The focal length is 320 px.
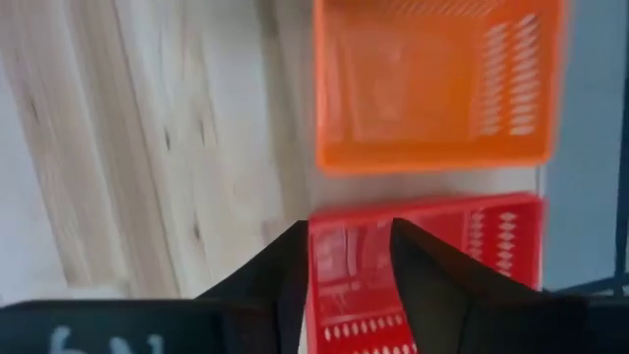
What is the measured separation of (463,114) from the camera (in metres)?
0.255

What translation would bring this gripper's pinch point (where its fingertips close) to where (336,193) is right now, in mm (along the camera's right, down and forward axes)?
(5, -5, 175)

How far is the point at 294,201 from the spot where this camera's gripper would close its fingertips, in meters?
0.171

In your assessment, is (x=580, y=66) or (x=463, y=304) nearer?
(x=463, y=304)

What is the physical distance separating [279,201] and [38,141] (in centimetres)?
18.2

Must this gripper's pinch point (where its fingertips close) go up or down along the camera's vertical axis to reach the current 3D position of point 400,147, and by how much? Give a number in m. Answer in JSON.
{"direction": "up", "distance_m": 0.041}

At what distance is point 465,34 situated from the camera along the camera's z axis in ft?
0.803

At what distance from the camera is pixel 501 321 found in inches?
2.03

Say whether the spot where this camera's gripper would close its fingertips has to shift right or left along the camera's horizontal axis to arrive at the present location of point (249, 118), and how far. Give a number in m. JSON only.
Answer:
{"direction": "left", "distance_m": 0.068}

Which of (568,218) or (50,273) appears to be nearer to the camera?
(50,273)

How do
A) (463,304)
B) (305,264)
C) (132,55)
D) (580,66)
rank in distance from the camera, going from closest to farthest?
(463,304)
(305,264)
(132,55)
(580,66)

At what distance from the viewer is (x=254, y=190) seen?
26.9 centimetres

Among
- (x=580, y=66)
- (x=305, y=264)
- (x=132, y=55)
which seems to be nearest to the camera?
(x=305, y=264)

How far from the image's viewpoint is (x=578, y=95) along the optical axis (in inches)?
52.07

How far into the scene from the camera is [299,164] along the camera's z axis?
0.274 meters

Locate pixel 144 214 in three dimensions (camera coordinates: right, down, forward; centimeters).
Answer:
(-13.9, 3.0, 25.3)

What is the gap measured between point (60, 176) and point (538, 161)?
1.098 feet

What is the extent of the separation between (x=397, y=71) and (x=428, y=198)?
4.94 inches

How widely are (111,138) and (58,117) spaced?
0.037m

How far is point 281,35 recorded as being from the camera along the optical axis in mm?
254

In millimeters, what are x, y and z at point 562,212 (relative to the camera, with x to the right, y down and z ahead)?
(1084, 157, 1409)

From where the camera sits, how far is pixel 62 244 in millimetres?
243

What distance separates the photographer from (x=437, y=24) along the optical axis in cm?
24.3

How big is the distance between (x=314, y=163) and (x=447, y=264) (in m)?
0.209

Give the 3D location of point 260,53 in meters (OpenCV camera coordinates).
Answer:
(-0.047, -0.098, 0.252)

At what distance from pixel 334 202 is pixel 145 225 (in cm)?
15.7

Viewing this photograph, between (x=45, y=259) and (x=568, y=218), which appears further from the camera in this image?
(x=568, y=218)
